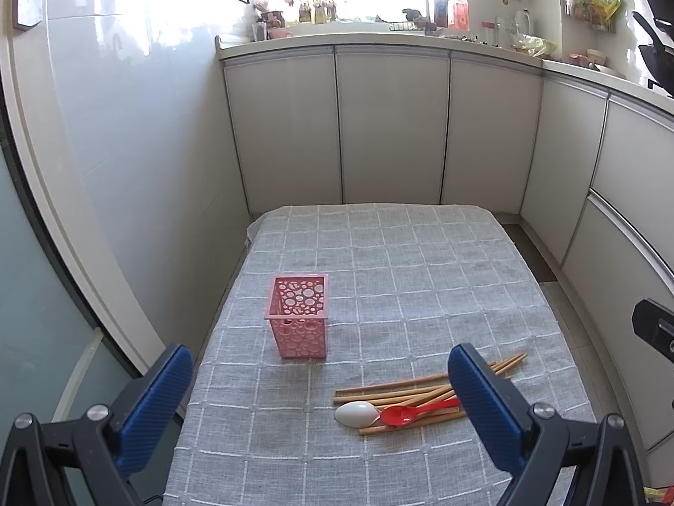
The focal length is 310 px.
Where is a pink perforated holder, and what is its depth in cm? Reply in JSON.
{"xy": [299, 318], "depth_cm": 36.4}
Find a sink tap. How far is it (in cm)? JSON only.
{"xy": [427, 10], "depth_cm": 96.4}
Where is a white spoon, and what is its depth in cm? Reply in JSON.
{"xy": [357, 415], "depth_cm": 34.3}
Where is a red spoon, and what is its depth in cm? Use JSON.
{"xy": [412, 412], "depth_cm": 32.9}
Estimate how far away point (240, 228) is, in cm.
116.6
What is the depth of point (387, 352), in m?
0.42
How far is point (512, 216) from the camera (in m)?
1.15
